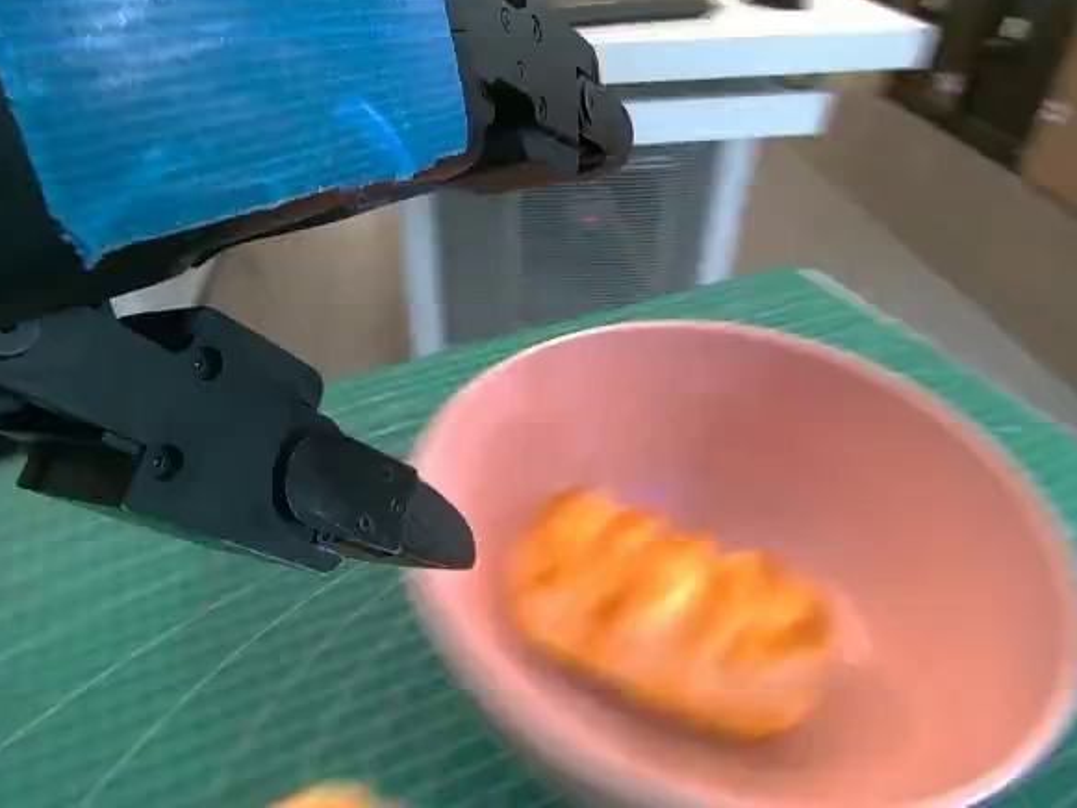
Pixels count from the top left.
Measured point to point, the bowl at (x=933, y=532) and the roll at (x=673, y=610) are 94 millimetres apart.
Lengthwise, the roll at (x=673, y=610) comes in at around 105 millimetres.
